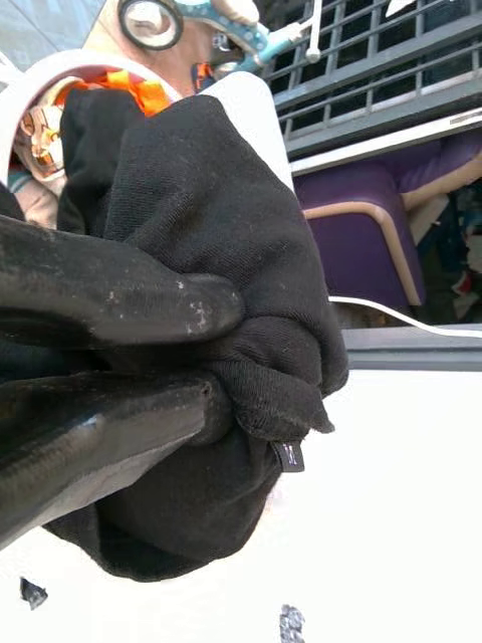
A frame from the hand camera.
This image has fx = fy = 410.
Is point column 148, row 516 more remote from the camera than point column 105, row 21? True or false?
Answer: false
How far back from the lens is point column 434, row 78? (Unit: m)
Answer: 1.199 m
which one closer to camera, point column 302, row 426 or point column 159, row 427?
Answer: point column 159, row 427
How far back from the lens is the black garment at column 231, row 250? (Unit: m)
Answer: 0.101 m
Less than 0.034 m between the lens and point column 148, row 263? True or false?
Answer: false
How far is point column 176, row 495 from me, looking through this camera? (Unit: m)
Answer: 0.103 m
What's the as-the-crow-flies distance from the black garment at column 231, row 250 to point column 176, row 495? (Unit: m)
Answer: 0.063 m
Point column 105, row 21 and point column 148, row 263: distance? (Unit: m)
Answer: 1.406 m
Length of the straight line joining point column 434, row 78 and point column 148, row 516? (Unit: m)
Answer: 1.468 m
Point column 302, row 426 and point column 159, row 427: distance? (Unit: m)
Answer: 0.040 m
